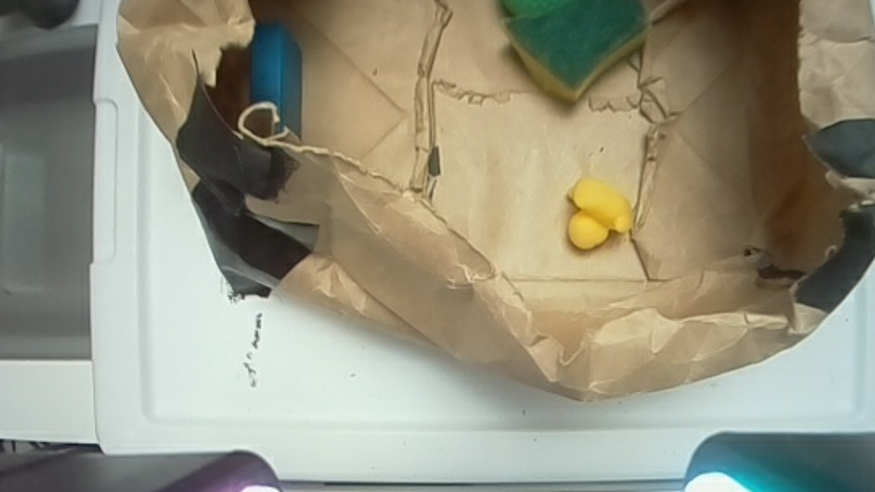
Let's figure out how wide the sponge at (566,45) is. Measure in m. Leave out the unit.
Answer:
0.035
Let's figure out how wide the yellow duck at (606,212) is. Measure in m. Leave out the unit.
Answer:
0.025
Before I go further, how long is the sponge at (566,45)? Measure in m. Leave out the unit.
Answer:
0.055
